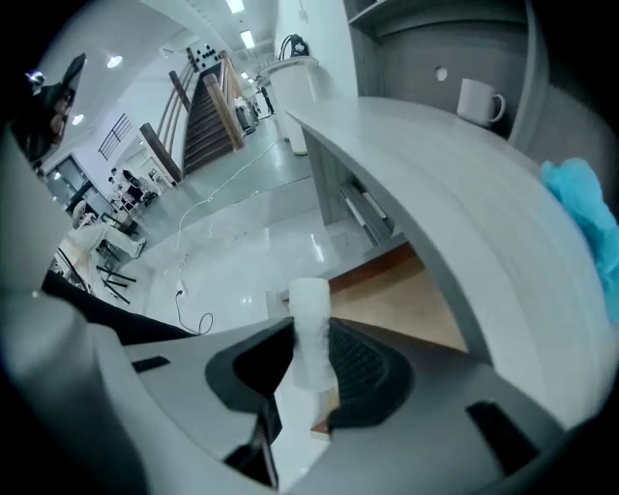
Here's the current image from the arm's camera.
Estimate the distance from the camera to the drawer seen at <388, 291>. Give it in centimeters. Tell me briefly.

Around 16.5 cm.

What is the true 3D distance from the overhanging desk seen at <435, 163> to the drawer seen at <388, 291> (centimeters)? Tell me briefly.

It's about 14.5 cm.

What is the distance between the camera and the overhanging desk seen at <435, 163> (centimeters)? Tell me briefly.

The overhanging desk seen at <435, 163> sits about 6.8 cm away.

Depth to the point at <229, 341>, please. Give it in centimeters. Tell me briefly.

About 6.4 cm from the camera.

what is distance of the point at <275, 133> to the camera
Give it in centimeters. Tell me briefly.

That's 208.0 cm.

Find the depth of the point at <422, 314>. Give it in centimeters. Tell me briefly.

That's 13.1 cm.

From where the camera is, is the point at <296, 129> the more distant one compared to the point at <221, 146>? (yes/no)

No.

